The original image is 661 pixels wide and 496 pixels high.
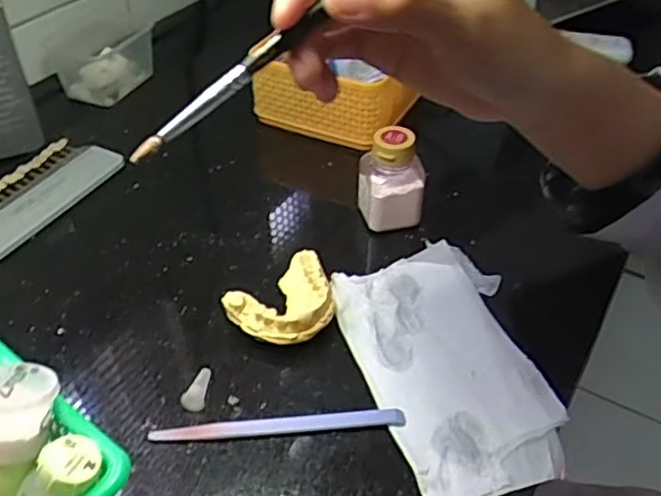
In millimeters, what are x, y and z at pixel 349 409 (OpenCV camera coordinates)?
(11, 91, 366)

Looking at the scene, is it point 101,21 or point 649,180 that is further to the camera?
point 101,21

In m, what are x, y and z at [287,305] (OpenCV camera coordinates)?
(-0.027, 0.037, 0.415)

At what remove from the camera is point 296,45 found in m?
0.236

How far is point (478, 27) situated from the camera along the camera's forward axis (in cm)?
24.2

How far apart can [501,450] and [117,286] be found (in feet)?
0.888

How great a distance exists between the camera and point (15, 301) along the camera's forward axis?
43.1 cm

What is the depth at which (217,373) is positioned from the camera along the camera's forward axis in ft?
1.269

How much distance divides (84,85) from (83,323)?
343 millimetres

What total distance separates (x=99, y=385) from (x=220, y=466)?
3.78 inches

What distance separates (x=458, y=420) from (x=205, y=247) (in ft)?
0.722

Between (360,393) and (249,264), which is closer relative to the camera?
(360,393)

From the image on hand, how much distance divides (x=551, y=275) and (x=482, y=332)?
4.81 inches

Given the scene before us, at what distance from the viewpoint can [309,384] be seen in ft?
1.248

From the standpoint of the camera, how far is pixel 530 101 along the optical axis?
11.28 inches

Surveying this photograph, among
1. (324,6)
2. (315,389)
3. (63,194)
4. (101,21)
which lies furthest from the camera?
(101,21)

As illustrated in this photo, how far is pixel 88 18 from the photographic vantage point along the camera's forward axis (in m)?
0.717

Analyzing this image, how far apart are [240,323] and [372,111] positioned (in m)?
0.233

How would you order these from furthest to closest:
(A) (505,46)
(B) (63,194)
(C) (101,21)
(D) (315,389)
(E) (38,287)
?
1. (C) (101,21)
2. (B) (63,194)
3. (E) (38,287)
4. (D) (315,389)
5. (A) (505,46)

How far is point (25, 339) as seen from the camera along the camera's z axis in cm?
41.1

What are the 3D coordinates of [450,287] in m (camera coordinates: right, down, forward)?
(0.081, 0.027, 0.439)

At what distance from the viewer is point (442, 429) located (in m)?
0.358

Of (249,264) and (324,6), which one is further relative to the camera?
(249,264)
